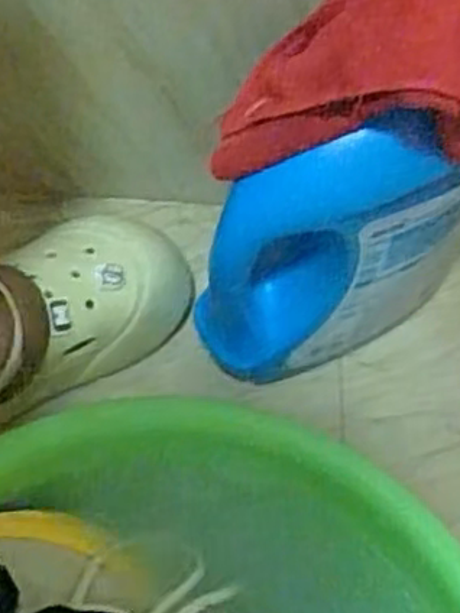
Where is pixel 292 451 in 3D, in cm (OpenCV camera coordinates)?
(3.4, 7.8, 50.7)

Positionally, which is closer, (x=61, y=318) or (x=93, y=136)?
(x=61, y=318)

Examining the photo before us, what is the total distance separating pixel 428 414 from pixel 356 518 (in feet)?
0.580

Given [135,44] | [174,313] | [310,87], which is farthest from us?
[174,313]

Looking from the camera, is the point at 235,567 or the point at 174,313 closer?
the point at 235,567

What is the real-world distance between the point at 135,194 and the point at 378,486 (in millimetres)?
318

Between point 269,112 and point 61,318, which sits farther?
point 61,318

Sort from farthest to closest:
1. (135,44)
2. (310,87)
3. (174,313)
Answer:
(174,313) > (135,44) > (310,87)

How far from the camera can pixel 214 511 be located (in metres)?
0.514

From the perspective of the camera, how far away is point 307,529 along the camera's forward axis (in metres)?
0.509

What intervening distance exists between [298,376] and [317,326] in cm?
7.8

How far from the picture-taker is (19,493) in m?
0.513

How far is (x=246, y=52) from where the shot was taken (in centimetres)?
58.6

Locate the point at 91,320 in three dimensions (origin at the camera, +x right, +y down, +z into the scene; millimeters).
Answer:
(-91, 9, 612)

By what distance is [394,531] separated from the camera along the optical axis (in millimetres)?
501

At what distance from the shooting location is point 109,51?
59.5 cm

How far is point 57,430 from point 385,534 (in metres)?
0.184

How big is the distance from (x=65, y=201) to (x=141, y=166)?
73 millimetres

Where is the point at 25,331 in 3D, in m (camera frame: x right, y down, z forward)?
(-0.132, 0.016, 0.597)

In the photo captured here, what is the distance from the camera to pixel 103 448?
51.3cm

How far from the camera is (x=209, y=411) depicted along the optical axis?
513 millimetres

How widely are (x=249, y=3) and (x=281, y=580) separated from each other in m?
0.332

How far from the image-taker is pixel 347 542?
506mm
